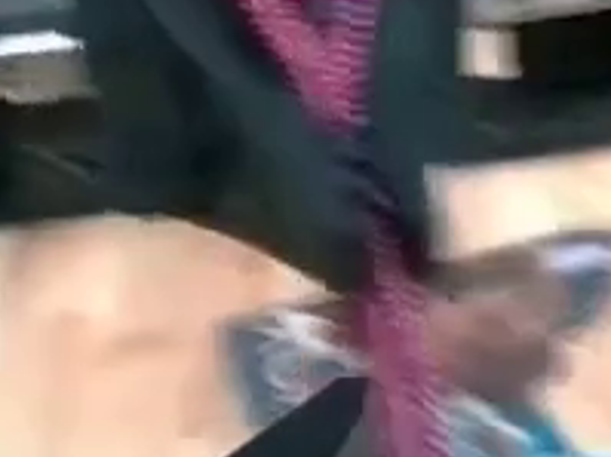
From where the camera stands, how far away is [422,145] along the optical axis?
0.176 m

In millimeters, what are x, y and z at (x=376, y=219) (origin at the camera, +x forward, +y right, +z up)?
(170, 13, 2)

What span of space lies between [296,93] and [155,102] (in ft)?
0.086

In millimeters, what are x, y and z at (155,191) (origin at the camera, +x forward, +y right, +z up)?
(198, -27, 7)

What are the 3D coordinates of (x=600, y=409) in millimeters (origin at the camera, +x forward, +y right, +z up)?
(399, 122, -75)

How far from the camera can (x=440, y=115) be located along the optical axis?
0.579ft

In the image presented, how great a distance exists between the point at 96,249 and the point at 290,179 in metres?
0.385

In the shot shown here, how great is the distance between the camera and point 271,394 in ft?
1.424

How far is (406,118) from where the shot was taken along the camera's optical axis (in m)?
0.177

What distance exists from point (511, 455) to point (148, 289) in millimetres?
208

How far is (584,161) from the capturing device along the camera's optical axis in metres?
0.565

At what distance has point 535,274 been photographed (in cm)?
48.0

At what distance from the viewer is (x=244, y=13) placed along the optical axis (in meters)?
0.182

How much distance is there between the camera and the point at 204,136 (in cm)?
18.5

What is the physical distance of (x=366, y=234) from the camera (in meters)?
0.169
